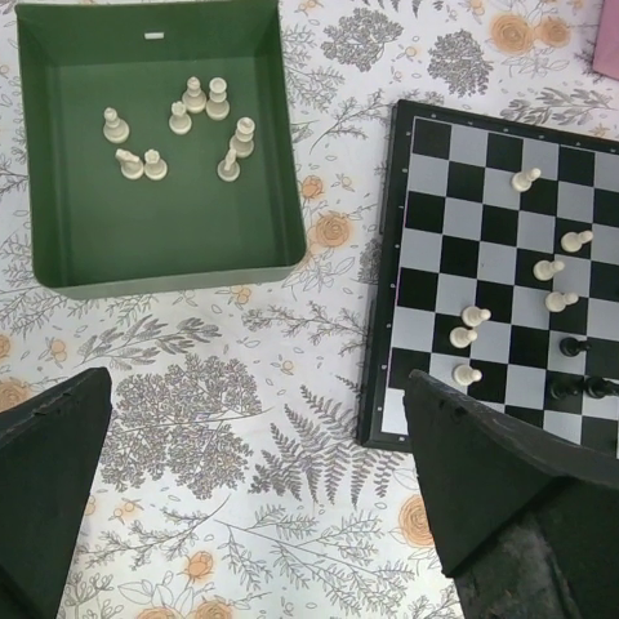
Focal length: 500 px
Sweeping sideways from the photo's centre, which direction gets you to the green tray at (59, 237) before you hit the edge, right or left?

Left

Say the green tray at (59, 237) is blown rightward. Does it drift toward the middle or the edge of the image?

The middle

